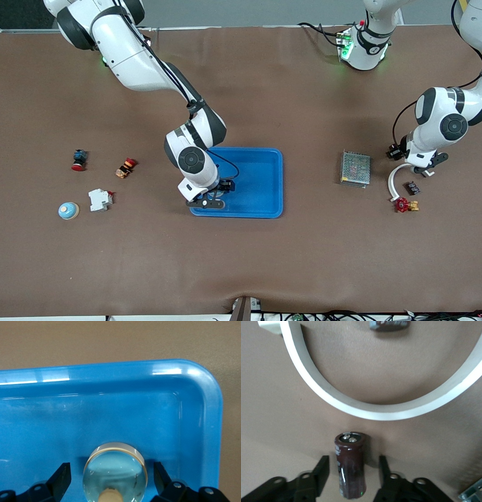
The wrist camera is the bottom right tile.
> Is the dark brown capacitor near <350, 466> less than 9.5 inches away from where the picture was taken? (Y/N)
Y
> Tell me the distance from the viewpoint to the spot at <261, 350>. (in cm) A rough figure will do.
14 centimetres
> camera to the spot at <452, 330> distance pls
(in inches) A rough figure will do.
4 inches
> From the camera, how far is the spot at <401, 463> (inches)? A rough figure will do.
6 inches
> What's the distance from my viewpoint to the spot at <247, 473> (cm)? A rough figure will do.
19 centimetres
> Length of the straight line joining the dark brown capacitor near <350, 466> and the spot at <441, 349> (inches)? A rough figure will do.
5 inches
